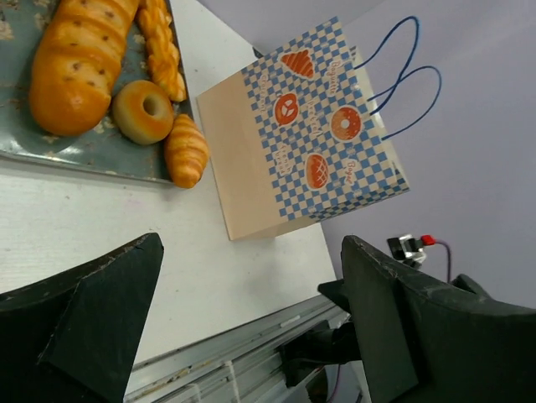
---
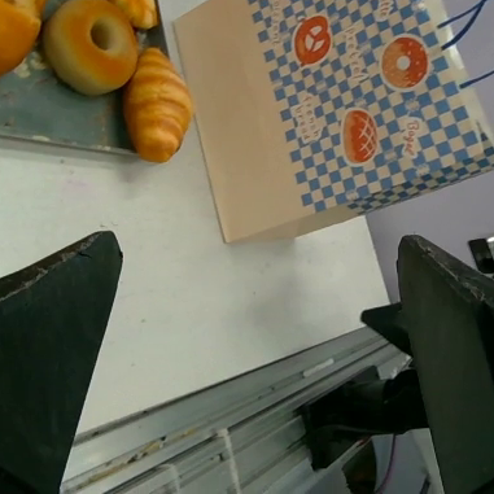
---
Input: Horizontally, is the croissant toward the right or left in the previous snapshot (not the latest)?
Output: left
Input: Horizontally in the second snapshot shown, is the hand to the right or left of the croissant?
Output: right
